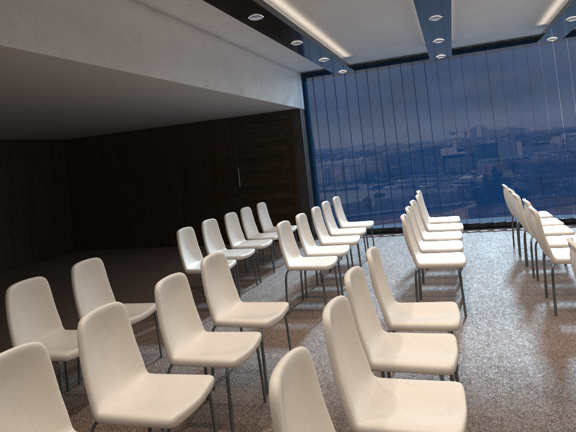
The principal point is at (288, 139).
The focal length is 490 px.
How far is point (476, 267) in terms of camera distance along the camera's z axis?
6016 mm

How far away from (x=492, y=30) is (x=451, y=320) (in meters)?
5.57

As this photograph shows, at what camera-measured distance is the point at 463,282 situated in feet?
17.9

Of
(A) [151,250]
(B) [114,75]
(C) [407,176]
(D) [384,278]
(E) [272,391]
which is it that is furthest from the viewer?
(A) [151,250]

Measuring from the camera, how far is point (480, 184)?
8.41 m

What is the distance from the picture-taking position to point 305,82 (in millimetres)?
9393

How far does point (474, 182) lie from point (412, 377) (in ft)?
18.7

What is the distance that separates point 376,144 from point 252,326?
5987mm

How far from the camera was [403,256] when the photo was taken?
6998mm

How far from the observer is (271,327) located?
4.64 m

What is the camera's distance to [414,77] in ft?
28.7

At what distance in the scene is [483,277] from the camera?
18.3 ft

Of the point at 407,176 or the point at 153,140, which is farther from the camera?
the point at 153,140

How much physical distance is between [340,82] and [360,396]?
736 centimetres

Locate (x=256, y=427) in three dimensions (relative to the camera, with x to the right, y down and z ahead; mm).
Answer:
(-185, 1705, 2919)

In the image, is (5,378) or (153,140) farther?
(153,140)

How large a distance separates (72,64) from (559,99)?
756 cm

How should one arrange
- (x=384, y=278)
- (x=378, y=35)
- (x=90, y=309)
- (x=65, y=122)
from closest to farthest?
1. (x=384, y=278)
2. (x=90, y=309)
3. (x=378, y=35)
4. (x=65, y=122)

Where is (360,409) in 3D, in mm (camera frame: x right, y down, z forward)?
(311, 1152, 2103)

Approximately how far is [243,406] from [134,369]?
0.90m

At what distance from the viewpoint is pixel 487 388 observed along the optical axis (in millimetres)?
3093

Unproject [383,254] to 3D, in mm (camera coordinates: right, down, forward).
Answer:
(1408, 1693, 7279)

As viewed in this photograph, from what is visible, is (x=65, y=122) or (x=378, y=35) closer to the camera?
(x=378, y=35)
